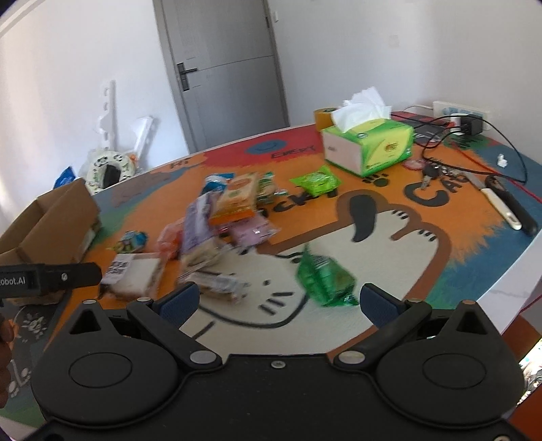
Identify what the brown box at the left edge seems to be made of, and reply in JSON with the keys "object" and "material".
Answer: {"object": "brown box", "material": "cardboard"}
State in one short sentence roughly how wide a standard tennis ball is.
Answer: A standard tennis ball is about 6.7 centimetres across.
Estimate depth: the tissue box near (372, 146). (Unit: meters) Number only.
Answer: 0.335
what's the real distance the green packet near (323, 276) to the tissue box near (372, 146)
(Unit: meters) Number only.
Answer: 0.245
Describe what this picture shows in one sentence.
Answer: A black gripper with open jaws faces a patterned table scattered with small colourful packets, with a tissue box, cables and a cardboard box around them and a grey door behind.
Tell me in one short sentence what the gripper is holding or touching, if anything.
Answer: The gripper isn't holding anything; its jaws are open and empty.
